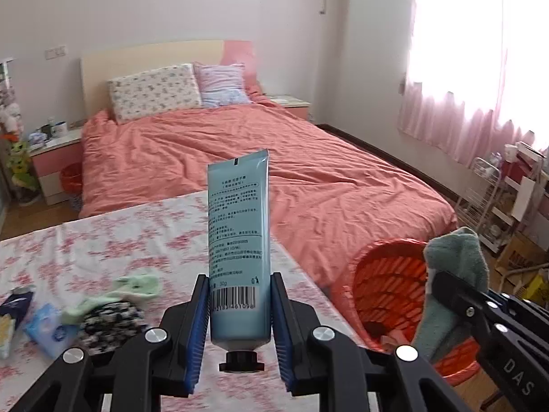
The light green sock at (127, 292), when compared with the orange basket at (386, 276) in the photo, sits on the left.
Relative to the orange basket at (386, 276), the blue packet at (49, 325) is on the left in the image.
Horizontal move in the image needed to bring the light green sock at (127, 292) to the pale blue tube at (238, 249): right.
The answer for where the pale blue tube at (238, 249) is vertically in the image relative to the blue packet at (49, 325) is up.
